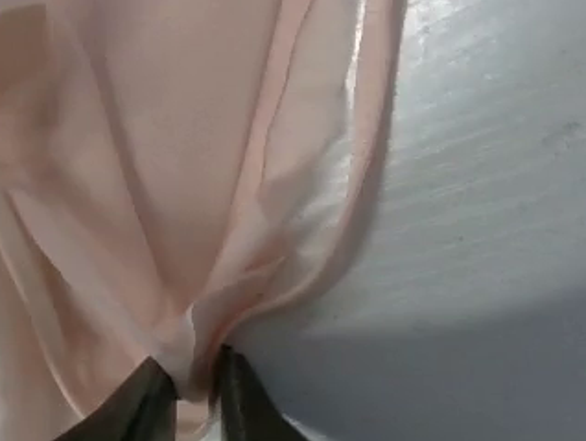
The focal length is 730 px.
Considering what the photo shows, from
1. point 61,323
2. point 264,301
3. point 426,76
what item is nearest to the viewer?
point 426,76

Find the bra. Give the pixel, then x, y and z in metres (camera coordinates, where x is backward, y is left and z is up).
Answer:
[155,65], at (-0.139, 0.026, 0.029)

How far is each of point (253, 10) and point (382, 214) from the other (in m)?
0.041

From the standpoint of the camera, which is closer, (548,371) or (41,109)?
(548,371)

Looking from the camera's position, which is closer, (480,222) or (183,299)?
(480,222)

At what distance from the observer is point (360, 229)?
0.125 meters

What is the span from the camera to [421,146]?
0.384 feet

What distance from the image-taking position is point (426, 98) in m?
0.115

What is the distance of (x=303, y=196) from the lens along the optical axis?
0.128m

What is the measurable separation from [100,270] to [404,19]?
0.080m

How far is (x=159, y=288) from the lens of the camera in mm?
149

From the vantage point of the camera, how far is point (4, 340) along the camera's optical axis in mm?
172

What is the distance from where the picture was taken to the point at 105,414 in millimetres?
103

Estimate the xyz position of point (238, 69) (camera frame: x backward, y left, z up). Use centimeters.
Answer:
(-13.0, 1.0, 2.7)

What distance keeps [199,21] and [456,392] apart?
79 mm

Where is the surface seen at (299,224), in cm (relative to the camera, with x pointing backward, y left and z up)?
(-13.0, -0.1, -0.1)

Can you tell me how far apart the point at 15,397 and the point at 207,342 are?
65 mm

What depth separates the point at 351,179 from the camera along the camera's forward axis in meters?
0.124
